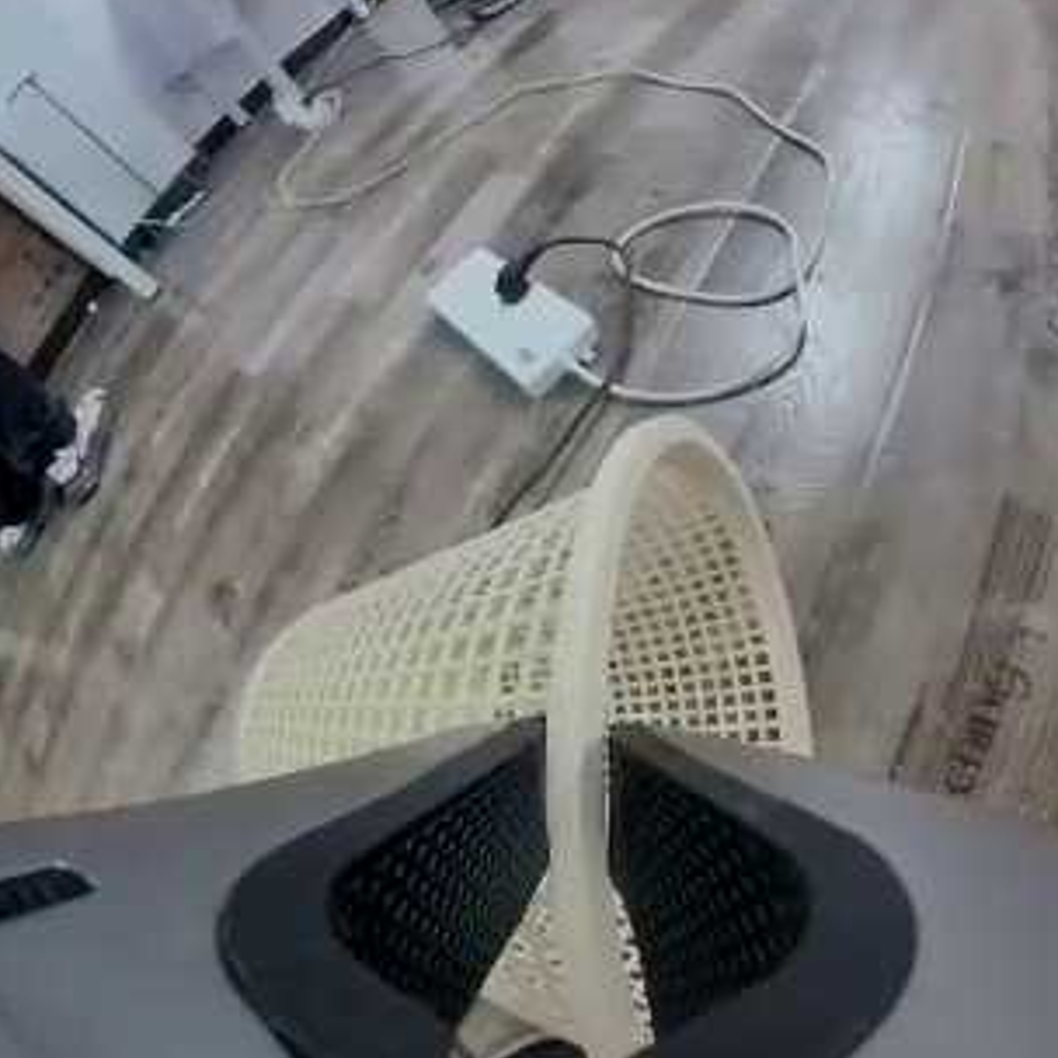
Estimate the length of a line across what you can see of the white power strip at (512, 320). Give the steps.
Real size: about 9.9 cm
Endpoints: (482, 357), (544, 282)
Size in pixels = sqrt((544 - 482)^2 + (357 - 282)^2) = 97 px
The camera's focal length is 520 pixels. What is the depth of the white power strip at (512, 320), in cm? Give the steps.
Distance = focal length * real size / size in pixels = 520 * 9.9 / 97 = 53.1 cm
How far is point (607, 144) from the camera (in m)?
0.631
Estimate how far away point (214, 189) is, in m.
1.341
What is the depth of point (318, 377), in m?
0.648
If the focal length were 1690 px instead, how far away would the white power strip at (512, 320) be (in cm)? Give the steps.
Distance = focal length * real size / size in pixels = 1690 * 9.9 / 97 = 172.5 cm
